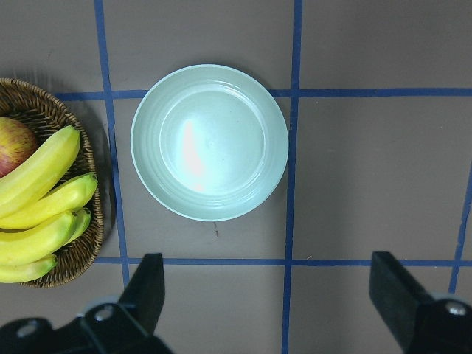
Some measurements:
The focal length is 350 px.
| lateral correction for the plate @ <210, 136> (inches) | left 2 |
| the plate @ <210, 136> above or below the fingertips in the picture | above |
